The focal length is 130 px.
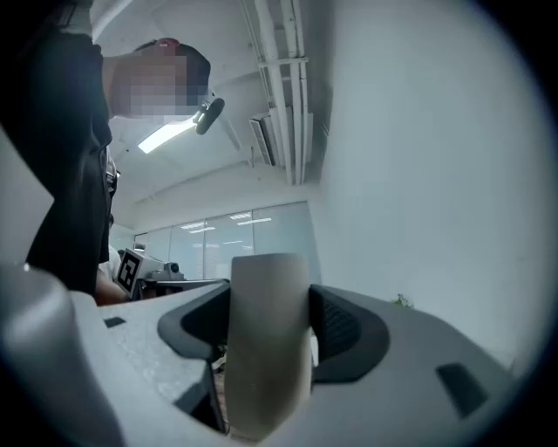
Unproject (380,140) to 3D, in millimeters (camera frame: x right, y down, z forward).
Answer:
(658, -522, 627)

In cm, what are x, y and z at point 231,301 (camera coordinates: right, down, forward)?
(-3.1, 5.3, 7.9)

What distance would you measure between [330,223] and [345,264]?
0.733 m

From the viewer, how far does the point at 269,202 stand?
2.386m

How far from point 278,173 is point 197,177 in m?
2.008

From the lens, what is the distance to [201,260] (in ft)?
7.585

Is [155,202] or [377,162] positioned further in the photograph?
[155,202]

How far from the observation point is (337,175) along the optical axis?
4.791 feet

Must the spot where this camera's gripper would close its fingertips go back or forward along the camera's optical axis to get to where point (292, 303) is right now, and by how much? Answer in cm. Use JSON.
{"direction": "back", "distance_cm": 3.0}

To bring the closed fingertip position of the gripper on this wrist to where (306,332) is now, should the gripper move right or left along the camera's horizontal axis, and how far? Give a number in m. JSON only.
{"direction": "right", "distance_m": 0.028}

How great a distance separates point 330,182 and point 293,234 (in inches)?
39.63

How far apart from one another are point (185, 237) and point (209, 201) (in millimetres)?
961

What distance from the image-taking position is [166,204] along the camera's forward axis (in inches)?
111.16

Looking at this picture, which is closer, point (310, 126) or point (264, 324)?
point (264, 324)

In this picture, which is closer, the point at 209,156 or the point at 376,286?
the point at 376,286

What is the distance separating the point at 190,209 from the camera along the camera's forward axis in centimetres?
263.9

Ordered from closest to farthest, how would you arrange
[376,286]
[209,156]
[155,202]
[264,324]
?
[264,324], [376,286], [209,156], [155,202]

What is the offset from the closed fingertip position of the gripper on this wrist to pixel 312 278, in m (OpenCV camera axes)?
(0.570, 0.809, 1.843)

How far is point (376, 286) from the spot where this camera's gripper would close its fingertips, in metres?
1.255

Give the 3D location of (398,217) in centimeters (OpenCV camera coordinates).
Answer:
(73.5, -3.3, 63.3)

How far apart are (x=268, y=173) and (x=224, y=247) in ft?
5.500

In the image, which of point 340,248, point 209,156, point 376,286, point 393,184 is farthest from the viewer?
point 209,156

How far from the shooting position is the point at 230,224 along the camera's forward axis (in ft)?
7.909

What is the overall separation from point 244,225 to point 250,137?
1.581 m

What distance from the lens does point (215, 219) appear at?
2.491m

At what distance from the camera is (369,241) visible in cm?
99.7

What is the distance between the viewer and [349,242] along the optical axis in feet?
4.638
